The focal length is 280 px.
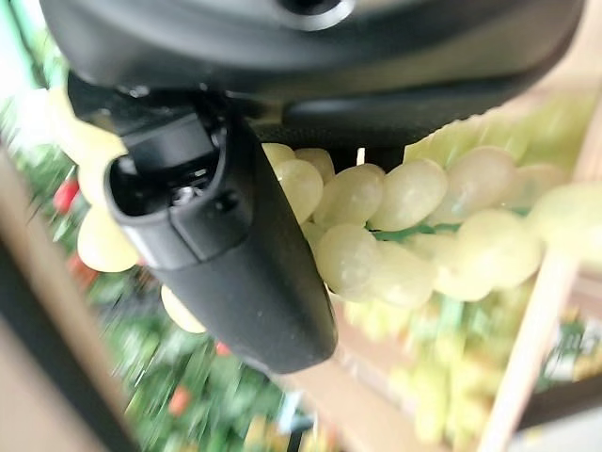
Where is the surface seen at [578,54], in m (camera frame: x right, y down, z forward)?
(0.135, -0.089, 0.130)

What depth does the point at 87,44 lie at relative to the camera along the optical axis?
3.8 cm

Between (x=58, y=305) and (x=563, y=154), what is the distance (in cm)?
25.9

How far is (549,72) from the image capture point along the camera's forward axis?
50mm

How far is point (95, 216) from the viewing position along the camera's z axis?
77 millimetres

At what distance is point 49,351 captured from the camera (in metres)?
0.143

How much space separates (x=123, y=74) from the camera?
42 mm

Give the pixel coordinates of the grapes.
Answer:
(414,227)

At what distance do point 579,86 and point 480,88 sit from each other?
13.9 cm

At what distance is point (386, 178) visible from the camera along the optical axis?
3.73 inches

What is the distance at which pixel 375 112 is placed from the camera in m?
0.054

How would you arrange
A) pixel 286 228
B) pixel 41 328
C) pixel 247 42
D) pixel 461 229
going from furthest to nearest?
pixel 41 328
pixel 461 229
pixel 286 228
pixel 247 42

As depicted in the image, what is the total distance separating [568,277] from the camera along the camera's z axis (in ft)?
0.329

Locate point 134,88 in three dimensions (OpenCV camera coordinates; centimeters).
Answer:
(-2.6, -2.4, 4.4)

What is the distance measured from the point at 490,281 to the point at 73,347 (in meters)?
0.200

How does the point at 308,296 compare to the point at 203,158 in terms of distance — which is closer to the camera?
the point at 203,158

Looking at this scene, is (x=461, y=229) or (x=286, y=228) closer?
(x=286, y=228)
